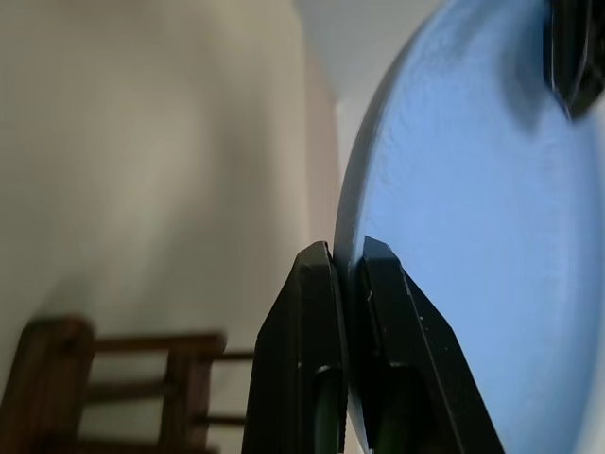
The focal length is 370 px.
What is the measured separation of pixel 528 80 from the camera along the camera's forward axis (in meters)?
0.155

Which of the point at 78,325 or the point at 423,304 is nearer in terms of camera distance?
the point at 423,304

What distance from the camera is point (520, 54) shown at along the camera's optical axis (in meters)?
0.148

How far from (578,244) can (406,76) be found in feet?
0.531

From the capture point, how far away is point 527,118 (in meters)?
0.161

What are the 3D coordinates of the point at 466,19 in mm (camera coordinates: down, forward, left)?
(-66, 118, -54)

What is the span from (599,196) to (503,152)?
85mm

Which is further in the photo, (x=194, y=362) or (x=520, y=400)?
(x=194, y=362)

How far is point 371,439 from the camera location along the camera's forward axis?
2.74 inches

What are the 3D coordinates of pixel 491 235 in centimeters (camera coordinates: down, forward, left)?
(0.3, 15.2, -7.9)

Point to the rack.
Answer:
[143, 392]

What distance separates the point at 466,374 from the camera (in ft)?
0.198

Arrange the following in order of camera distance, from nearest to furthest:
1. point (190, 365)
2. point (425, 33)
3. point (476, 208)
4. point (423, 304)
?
point (423, 304)
point (425, 33)
point (476, 208)
point (190, 365)

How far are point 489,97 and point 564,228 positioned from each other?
9.2 cm

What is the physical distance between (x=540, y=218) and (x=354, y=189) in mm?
140

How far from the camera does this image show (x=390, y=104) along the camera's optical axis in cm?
8.4

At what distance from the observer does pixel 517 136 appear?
6.28 inches

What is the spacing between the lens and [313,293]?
0.230 feet
